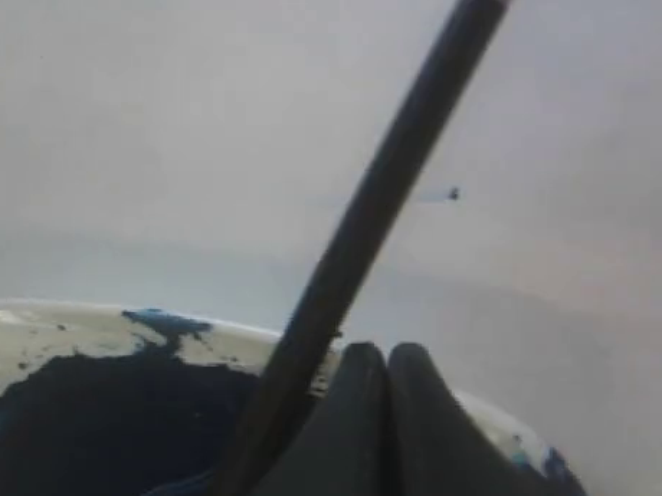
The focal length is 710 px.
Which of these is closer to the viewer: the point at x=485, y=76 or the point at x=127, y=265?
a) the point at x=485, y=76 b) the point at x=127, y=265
a
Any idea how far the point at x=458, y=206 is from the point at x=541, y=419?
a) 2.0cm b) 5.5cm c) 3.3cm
b
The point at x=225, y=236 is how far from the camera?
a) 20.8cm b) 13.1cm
a
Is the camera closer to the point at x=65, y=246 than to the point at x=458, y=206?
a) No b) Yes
a
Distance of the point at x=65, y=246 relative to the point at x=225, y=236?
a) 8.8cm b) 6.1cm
b
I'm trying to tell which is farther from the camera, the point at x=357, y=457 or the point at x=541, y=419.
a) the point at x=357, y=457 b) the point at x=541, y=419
b
